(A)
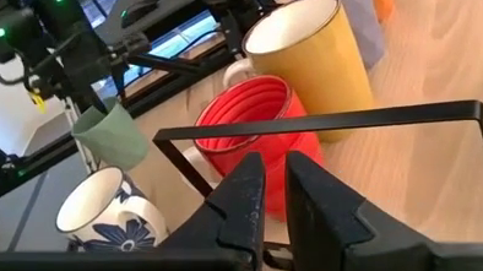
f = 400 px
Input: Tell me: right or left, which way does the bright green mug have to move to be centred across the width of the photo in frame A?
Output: Right
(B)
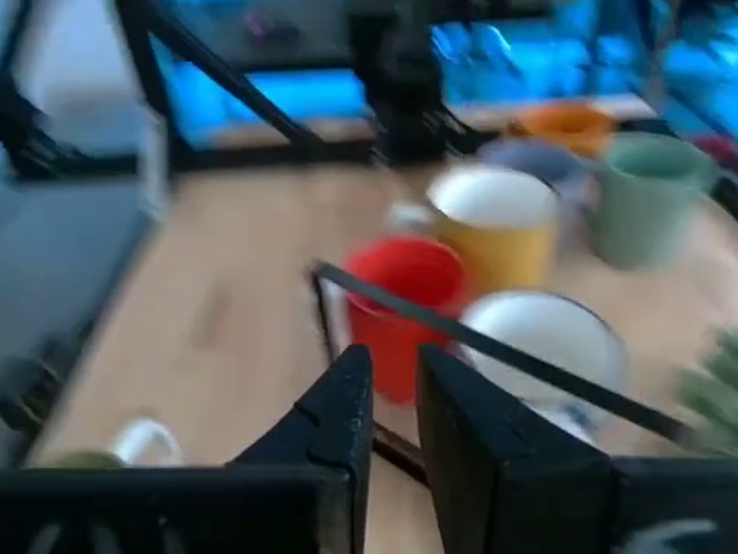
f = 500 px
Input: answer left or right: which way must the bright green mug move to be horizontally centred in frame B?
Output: Left
